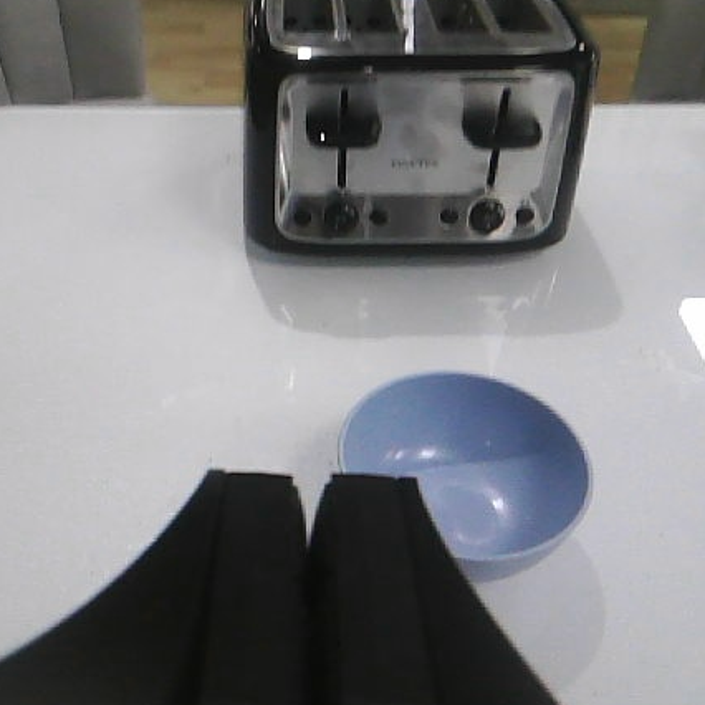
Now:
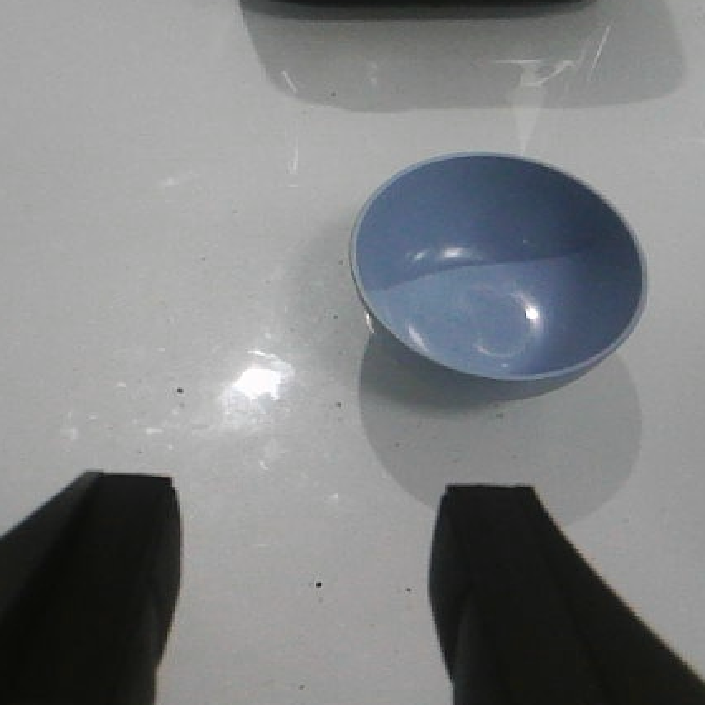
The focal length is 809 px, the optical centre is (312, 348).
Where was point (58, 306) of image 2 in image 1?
[81, 502]
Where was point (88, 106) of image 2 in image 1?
[117, 335]
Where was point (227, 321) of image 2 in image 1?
hidden
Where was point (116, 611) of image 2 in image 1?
on the gripper
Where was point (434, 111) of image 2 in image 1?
[411, 338]
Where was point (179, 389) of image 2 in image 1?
hidden
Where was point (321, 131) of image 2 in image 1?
[315, 354]
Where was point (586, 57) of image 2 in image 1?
[538, 295]
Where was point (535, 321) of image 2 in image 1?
[502, 512]
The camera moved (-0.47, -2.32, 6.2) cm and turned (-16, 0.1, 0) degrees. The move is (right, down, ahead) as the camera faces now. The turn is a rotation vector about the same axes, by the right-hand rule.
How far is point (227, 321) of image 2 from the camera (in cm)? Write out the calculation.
Match in image 1: hidden, so can't triangulate
Estimated depth ≈ 41.8 cm
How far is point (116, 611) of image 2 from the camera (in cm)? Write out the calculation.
Match in image 1: it moves with the camera, so can't triangulate
Estimated depth ≈ 8.8 cm
